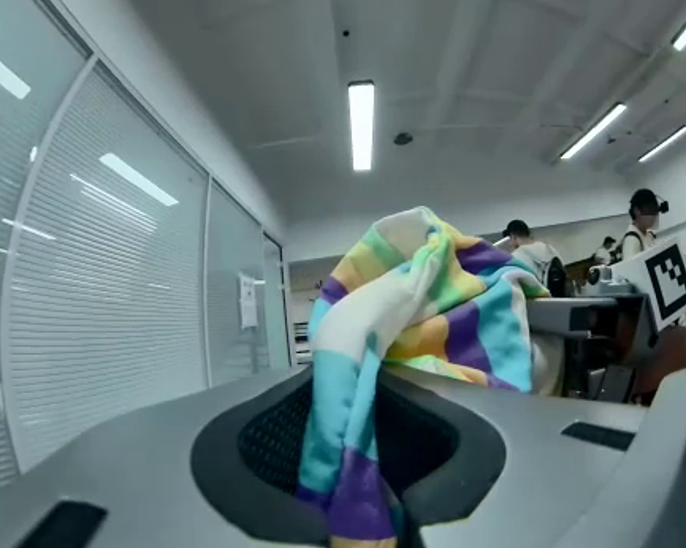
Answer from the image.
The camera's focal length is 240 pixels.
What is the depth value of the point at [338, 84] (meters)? about 2.00 m
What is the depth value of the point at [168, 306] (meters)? about 1.04 m
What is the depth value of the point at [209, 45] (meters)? about 1.25 m
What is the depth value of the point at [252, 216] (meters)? about 2.25 m
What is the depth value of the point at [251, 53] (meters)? about 1.46 m
